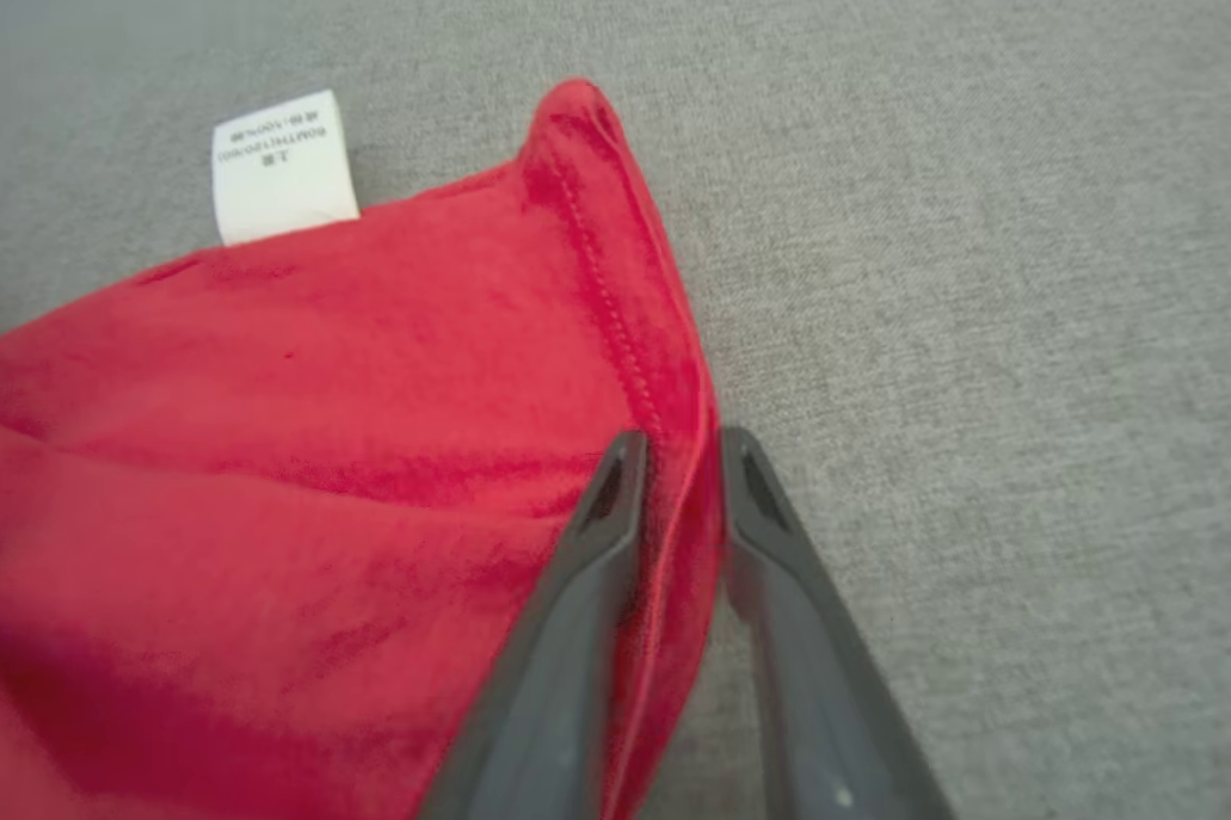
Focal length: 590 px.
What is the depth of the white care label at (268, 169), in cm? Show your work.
True size ≈ 2.8 cm
Opposite edges: (213, 182), (347, 152)
Size in the image = √((347 - 213)² + (182 - 152)²) = 137 px
Depth = focal length × true size / size in the image = 590 × 2.8 / 137 = 12.1 cm
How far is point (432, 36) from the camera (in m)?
0.16
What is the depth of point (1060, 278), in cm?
10.4
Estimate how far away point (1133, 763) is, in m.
0.07
